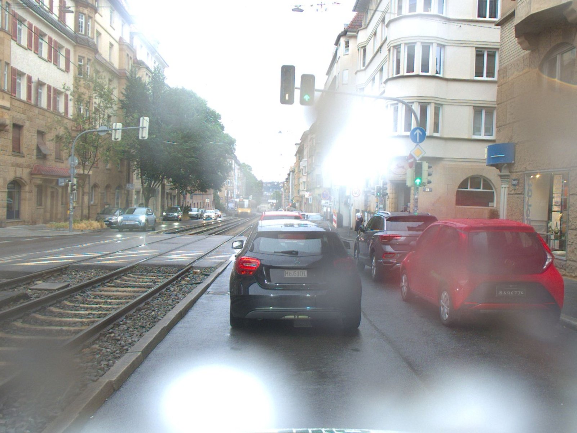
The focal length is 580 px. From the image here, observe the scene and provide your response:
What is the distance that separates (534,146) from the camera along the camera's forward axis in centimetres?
1568

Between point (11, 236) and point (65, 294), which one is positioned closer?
point (65, 294)

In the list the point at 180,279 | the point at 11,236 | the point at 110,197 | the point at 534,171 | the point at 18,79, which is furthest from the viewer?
the point at 110,197

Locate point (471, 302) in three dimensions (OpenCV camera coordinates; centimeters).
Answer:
(243, 109, 774)

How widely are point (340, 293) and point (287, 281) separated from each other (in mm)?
703

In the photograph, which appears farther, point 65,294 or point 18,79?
point 18,79

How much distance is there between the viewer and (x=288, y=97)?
67.9ft

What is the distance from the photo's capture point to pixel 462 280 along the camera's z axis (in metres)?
7.86

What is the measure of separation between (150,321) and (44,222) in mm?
36573

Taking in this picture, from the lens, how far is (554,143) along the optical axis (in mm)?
14547

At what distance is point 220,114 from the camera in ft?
259

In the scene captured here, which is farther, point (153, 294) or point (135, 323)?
point (153, 294)

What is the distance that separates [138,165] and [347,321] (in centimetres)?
5114

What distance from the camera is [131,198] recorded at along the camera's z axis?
66.0 meters

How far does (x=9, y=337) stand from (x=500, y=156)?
1412cm

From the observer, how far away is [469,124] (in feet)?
109

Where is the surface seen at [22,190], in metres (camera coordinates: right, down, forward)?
(-17.22, -1.60, 37.88)

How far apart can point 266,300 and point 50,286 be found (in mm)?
6321

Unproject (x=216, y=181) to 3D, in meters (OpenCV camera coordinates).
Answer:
(-9.66, -4.52, 78.69)

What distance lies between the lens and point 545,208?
16.1 m

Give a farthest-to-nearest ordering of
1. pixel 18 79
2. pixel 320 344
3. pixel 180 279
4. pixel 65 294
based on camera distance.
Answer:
pixel 18 79, pixel 180 279, pixel 65 294, pixel 320 344

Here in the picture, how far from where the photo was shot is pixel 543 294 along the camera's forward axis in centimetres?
792

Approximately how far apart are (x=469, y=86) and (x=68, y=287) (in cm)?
2733
